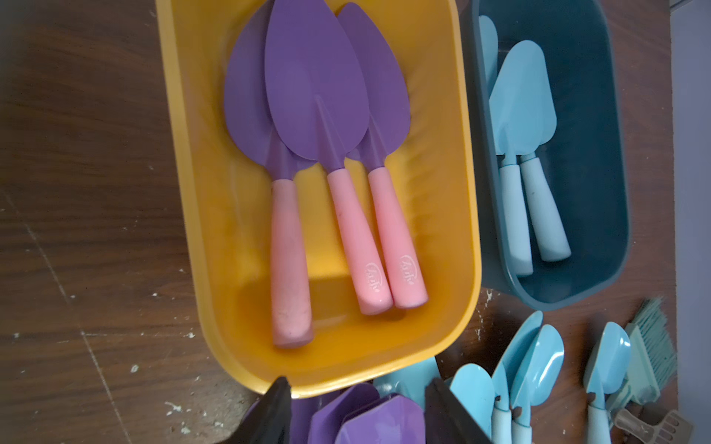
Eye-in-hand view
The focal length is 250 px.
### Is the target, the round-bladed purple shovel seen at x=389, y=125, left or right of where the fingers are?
right

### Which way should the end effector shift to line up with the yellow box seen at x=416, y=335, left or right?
My answer: right.

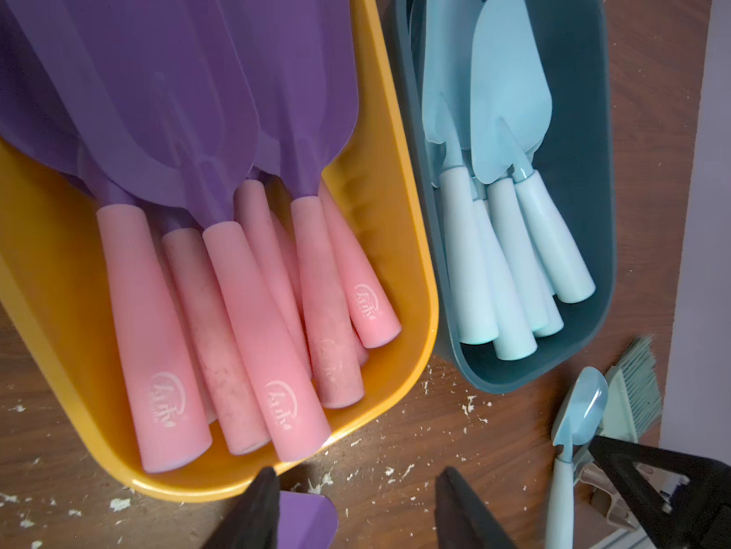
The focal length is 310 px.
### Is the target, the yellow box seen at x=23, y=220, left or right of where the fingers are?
left

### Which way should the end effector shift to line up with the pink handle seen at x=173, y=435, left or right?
My answer: left.

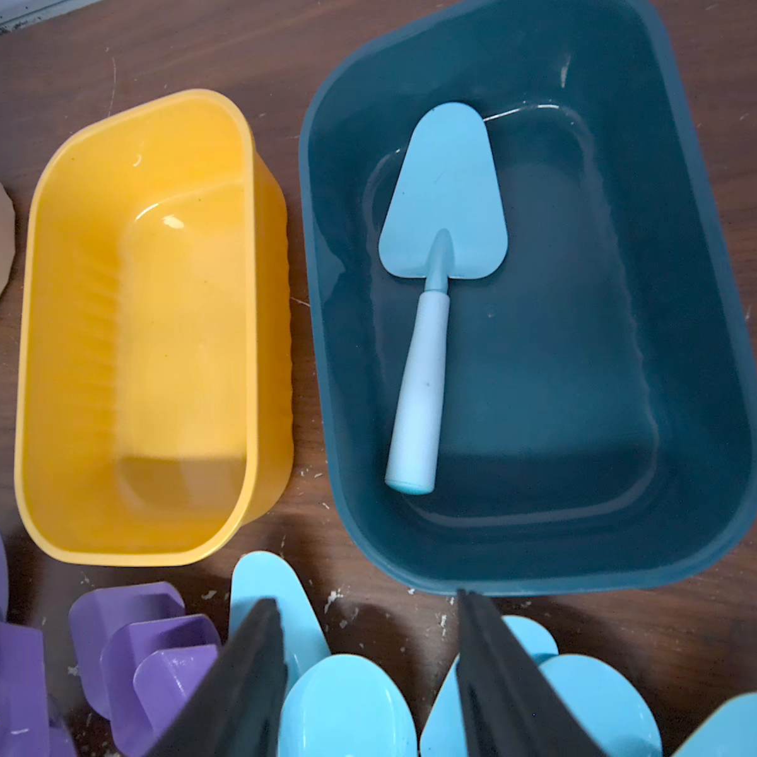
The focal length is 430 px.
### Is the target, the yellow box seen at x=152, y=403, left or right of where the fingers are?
left

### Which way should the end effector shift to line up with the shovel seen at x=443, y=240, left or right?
My answer: right.

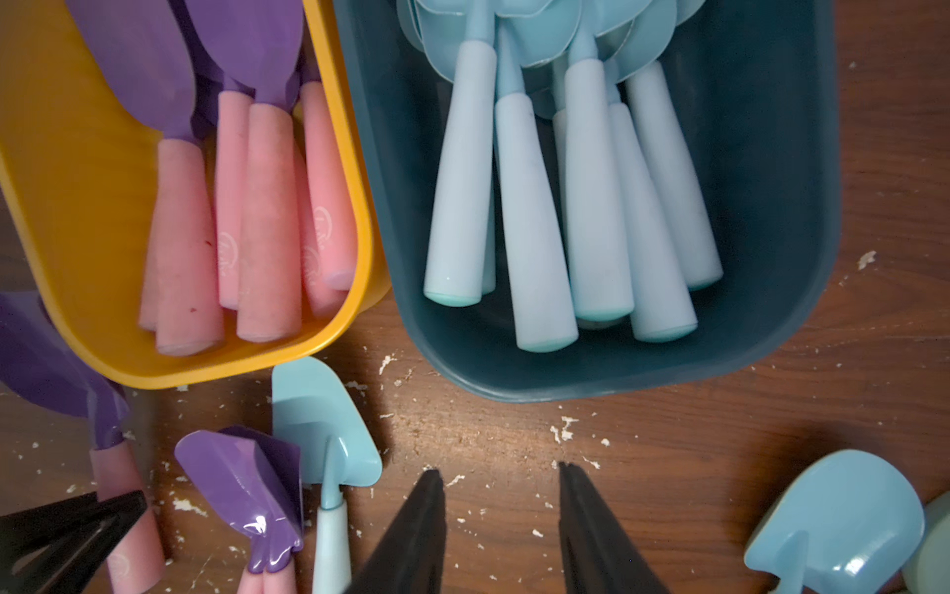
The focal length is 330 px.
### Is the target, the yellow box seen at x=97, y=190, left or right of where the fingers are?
left

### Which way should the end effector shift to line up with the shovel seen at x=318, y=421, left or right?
My answer: left.

